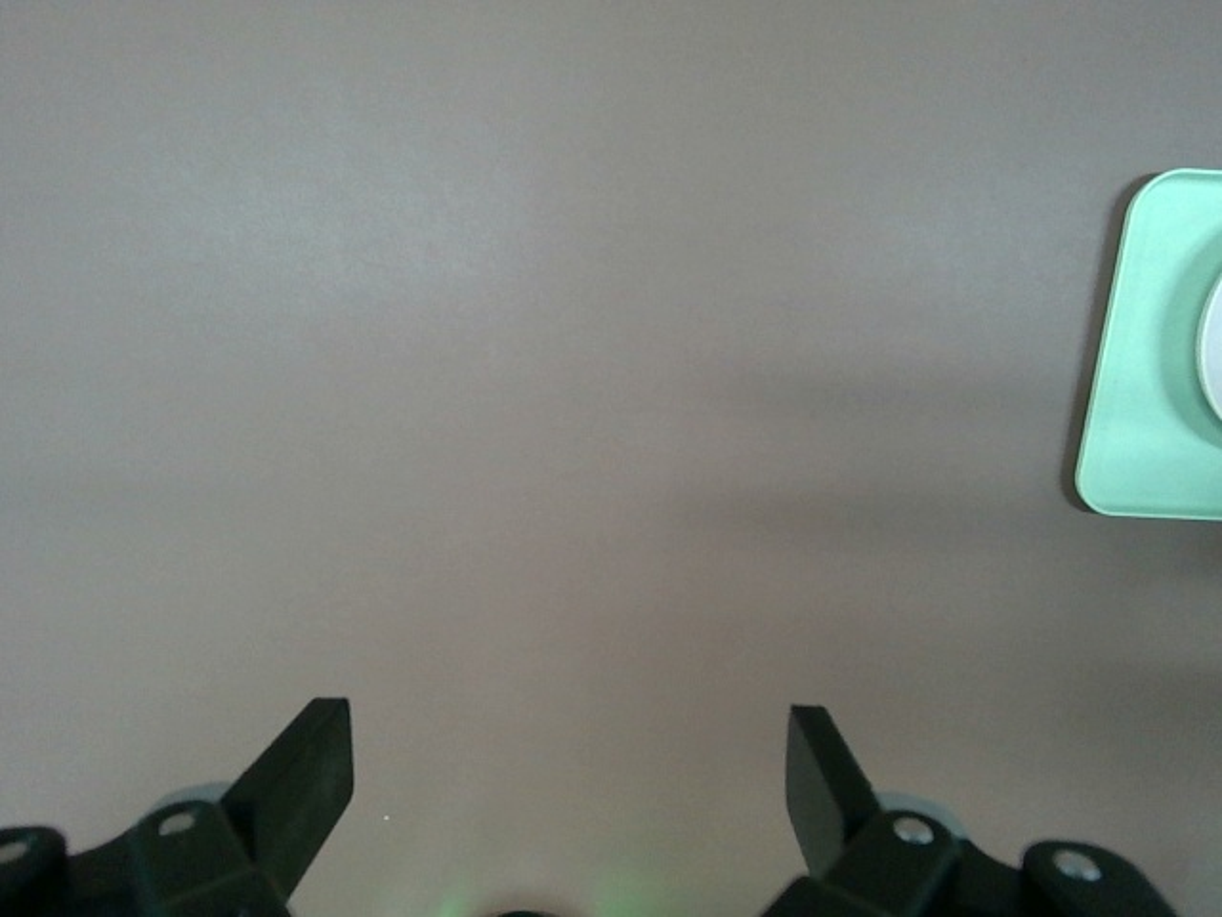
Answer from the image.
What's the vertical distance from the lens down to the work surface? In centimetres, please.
58.0 cm

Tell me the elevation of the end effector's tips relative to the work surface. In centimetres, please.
43.2 cm

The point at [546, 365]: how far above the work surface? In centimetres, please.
0.0 cm

